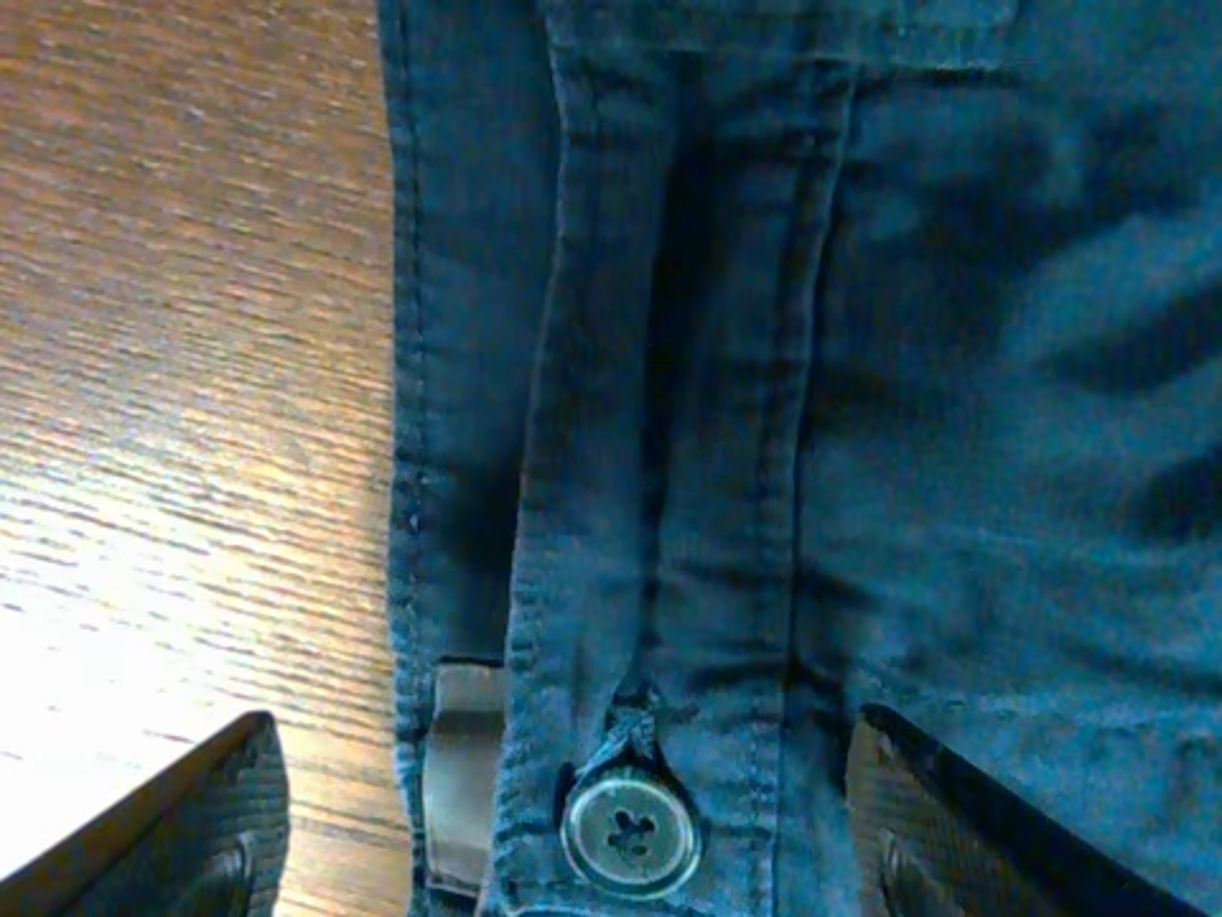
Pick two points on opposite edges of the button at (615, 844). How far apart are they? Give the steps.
Actual span: about 1.7 cm
Endpoints: (577, 867), (685, 805)
Span in the image = sqrt((685 - 577)^2 + (867 - 805)^2) = 125 px
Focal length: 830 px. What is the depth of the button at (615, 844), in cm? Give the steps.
Distance = focal length * actual span / span in the image = 830 * 1.7 / 125 = 11.3 cm
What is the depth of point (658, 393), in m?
0.099
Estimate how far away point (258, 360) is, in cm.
10.6
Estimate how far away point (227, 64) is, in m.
0.094
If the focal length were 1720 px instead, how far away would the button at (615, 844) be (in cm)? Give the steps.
Distance = focal length * actual span / span in the image = 1720 * 1.7 / 125 = 23.4 cm
